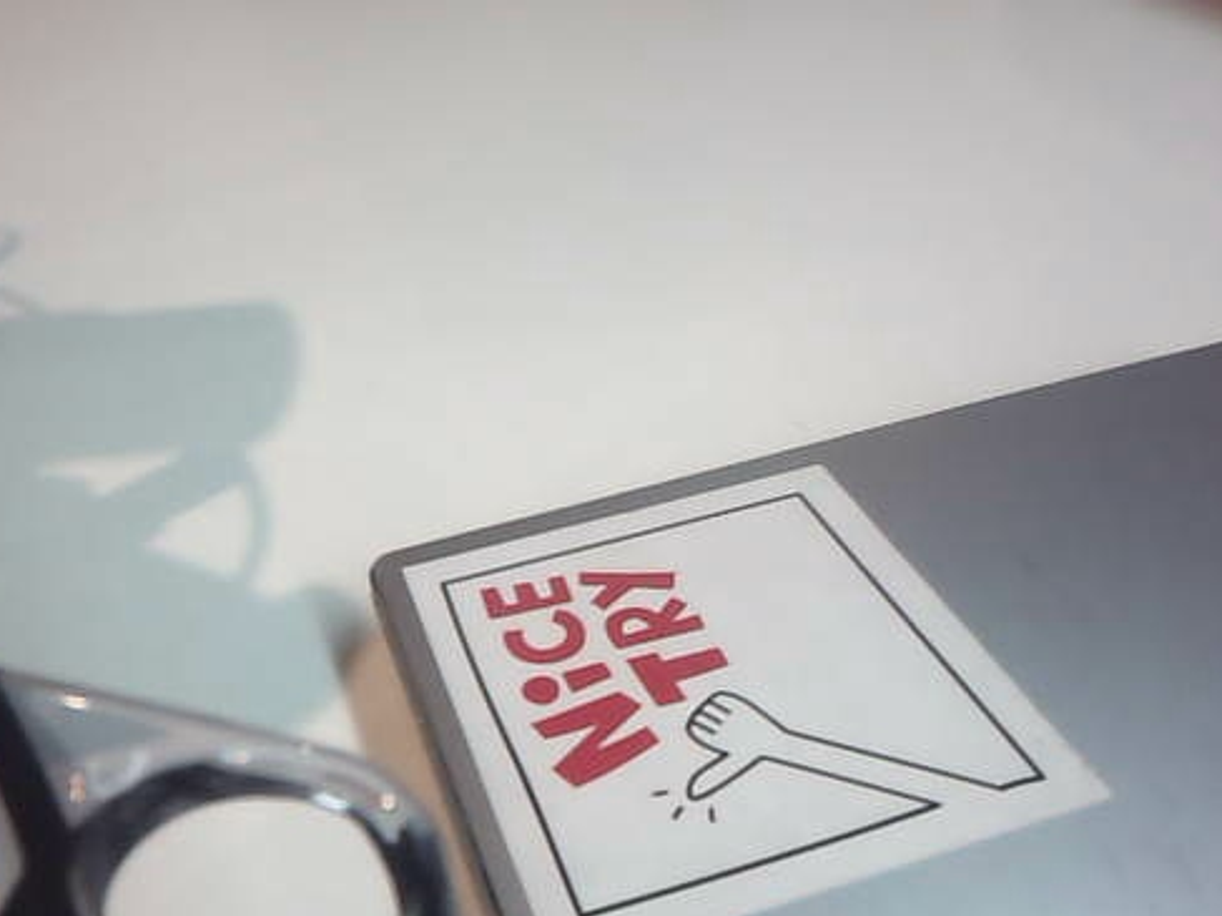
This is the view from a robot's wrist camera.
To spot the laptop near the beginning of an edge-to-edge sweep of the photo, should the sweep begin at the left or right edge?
right

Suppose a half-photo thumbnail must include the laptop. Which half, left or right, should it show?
right

